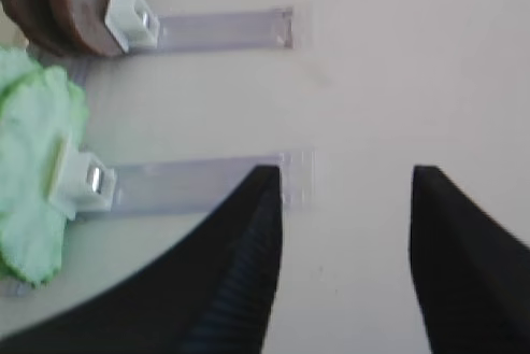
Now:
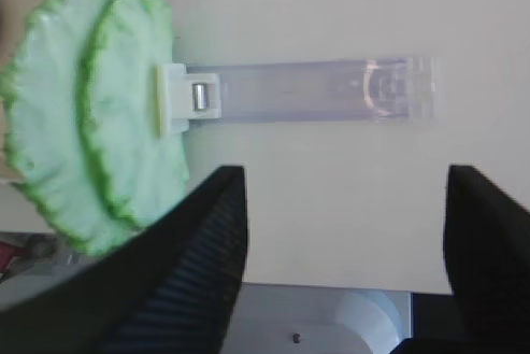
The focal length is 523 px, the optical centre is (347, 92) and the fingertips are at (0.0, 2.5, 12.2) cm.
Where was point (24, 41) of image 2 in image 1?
out of view
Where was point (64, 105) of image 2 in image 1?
out of view
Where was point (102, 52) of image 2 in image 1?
[25, 86]
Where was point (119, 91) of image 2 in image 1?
[27, 127]
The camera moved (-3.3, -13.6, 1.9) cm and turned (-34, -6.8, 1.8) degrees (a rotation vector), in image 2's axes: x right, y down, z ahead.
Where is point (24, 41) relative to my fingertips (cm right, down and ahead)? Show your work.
Match in image 1: out of view, so can't triangulate
Depth by eye ~ 19.3 cm
Right of the camera = (x - centre x) * depth / focal length = (24 - 347) * 19.3 / 523 = -11.9 cm
Down from the camera = (y - centre y) * depth / focal length = (41 - 92) * 19.3 / 523 = -1.9 cm
Offset = (right, down, depth) - fingertips = (-11.9, -1.9, 19.3) - (0.0, 2.5, 12.2) = (-11.9, -4.4, 7.1) cm
Between the fingers? no
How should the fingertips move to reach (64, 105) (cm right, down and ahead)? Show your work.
Match in image 1: out of view, so can't triangulate
Depth by eye ~ 20.2 cm
Right of the camera = (x - centre x) * depth / focal length = (64 - 347) * 20.2 / 523 = -10.9 cm
Down from the camera = (y - centre y) * depth / focal length = (105 - 92) * 20.2 / 523 = 0.5 cm
Offset = (right, down, depth) - fingertips = (-10.9, 0.5, 20.2) - (0.0, 2.5, 12.2) = (-10.9, -2.0, 8.0) cm
Between the fingers? no
